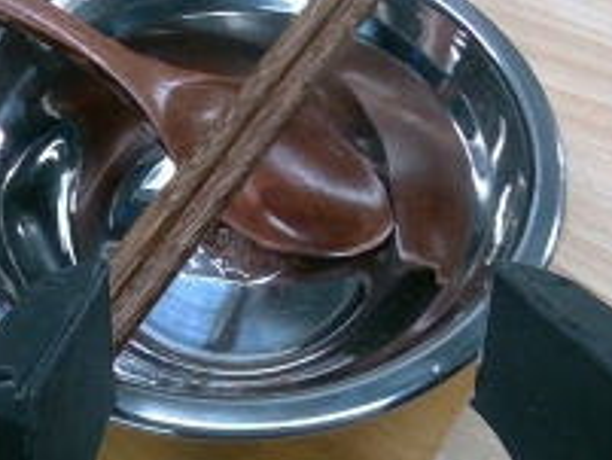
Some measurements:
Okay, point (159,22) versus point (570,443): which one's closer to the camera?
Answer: point (570,443)
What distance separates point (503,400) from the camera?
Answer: 9.5 centimetres
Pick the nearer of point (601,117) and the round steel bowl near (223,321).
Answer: the round steel bowl near (223,321)
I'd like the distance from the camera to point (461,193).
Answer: 16.0 centimetres
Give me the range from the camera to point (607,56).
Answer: 23.6 centimetres
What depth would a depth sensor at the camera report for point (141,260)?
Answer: 12.8 centimetres
